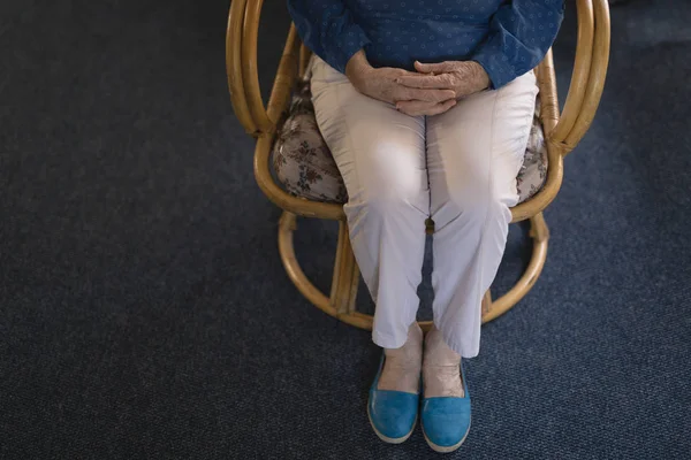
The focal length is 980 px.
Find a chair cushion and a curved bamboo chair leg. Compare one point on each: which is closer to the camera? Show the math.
Chair cushion: at (324, 173), depth ≈ 171.2 cm
Curved bamboo chair leg: at (350, 276), depth ≈ 192.9 cm
Compare the depths: 171.2 < 192.9
Closer: chair cushion
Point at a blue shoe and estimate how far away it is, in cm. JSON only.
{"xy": [392, 412], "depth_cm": 178.9}
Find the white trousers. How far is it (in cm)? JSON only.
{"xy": [420, 190], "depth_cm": 165.3}
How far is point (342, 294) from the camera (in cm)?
193.9
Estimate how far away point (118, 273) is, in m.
2.074
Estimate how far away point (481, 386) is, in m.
1.868
